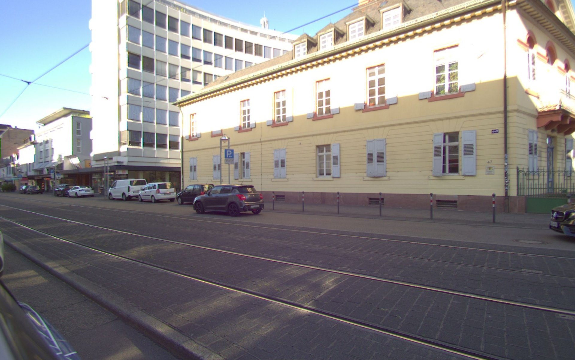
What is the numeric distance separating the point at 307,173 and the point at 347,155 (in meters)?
3.02

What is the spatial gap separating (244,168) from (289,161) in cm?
487

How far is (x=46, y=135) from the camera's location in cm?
6080

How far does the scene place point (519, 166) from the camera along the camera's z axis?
12.7 m

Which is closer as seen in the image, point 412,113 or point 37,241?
point 37,241

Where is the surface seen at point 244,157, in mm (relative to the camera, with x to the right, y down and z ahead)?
(-3107, -1673, 24054)

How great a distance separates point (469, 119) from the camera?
13764mm

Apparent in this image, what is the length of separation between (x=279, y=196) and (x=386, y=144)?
8.30 m

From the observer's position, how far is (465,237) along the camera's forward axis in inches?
304

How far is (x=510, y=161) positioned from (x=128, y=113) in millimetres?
38917

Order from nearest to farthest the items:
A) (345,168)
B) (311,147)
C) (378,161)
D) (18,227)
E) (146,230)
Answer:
1. (146,230)
2. (18,227)
3. (378,161)
4. (345,168)
5. (311,147)

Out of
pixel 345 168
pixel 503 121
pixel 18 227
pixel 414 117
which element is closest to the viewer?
pixel 18 227

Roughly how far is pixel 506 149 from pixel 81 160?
2289 inches

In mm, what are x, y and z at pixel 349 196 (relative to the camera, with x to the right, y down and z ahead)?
(3909, 995, 17554)

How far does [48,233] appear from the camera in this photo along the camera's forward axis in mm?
8945

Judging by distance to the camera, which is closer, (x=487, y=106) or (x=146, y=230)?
(x=146, y=230)

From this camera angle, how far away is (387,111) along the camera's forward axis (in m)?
16.1

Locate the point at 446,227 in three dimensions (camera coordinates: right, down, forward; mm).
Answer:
(5359, 1535, 9801)

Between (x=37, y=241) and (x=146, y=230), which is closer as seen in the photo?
(x=37, y=241)

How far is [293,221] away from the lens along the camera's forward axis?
1178 cm

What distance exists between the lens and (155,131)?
131ft

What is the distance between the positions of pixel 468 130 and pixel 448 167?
4.72 meters

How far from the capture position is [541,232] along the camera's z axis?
8.64 m
